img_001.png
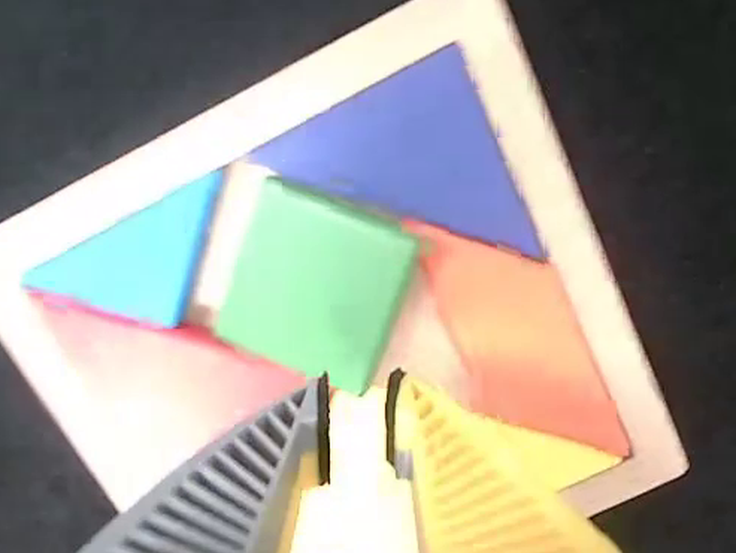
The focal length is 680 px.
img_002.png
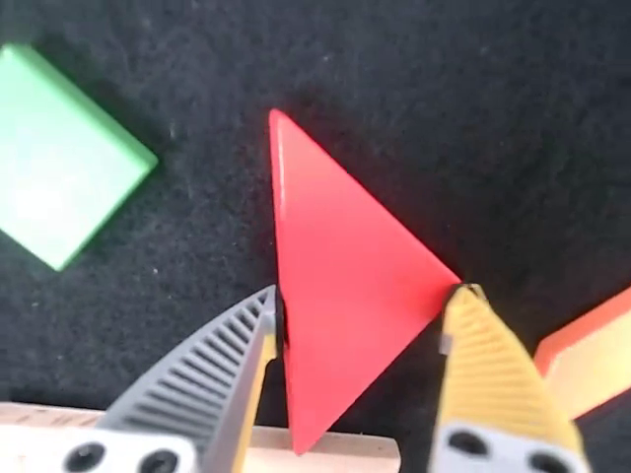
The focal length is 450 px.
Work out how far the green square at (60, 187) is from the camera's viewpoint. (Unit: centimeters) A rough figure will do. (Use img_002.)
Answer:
Approx. 9 centimeters.
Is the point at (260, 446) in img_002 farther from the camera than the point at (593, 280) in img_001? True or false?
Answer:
False.
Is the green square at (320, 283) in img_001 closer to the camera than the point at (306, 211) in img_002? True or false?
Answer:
False.
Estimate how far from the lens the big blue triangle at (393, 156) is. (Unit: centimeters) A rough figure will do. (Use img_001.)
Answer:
Approx. 14 centimeters.
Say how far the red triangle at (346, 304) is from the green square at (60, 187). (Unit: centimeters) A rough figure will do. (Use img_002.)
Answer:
Approx. 7 centimeters.
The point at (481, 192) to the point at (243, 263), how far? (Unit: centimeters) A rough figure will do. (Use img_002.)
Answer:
Approx. 6 centimeters.
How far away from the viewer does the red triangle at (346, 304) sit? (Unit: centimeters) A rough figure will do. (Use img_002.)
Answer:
Approx. 11 centimeters.
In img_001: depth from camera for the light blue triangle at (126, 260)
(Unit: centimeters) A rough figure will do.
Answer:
Approx. 14 centimeters.
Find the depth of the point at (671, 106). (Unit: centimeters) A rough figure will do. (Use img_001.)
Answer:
Approx. 14 centimeters.
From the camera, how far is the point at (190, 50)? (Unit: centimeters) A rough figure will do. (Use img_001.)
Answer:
Approx. 14 centimeters.
